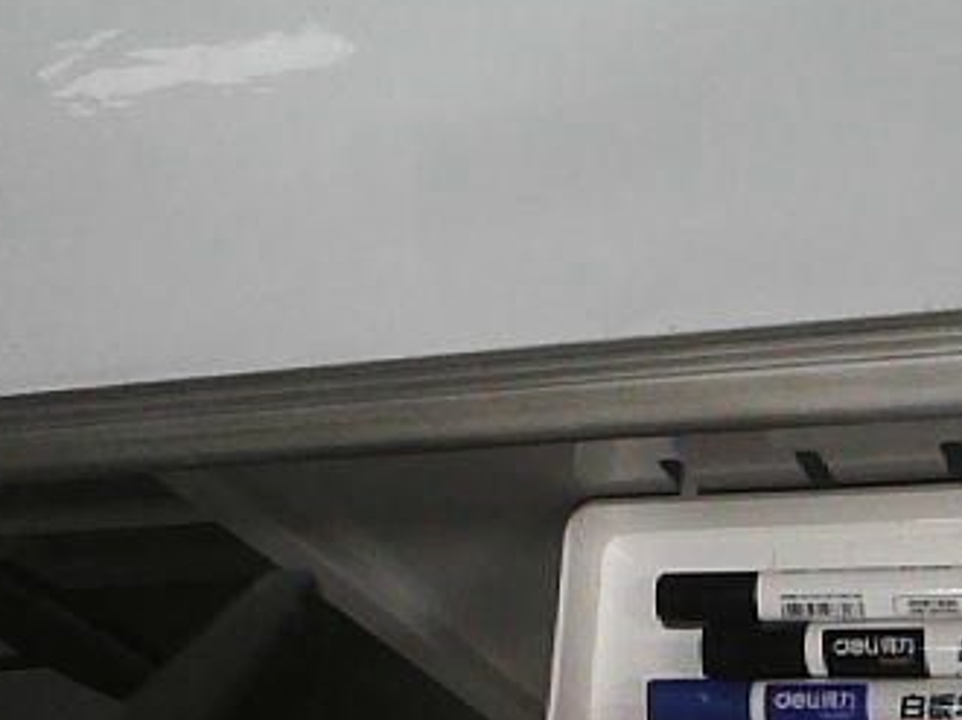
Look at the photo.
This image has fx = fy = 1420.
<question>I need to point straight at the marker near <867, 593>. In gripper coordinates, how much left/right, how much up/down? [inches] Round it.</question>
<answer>It's 2in right and 6in down.</answer>
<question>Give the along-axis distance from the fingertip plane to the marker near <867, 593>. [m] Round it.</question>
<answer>0.24m in the pointing direction.</answer>
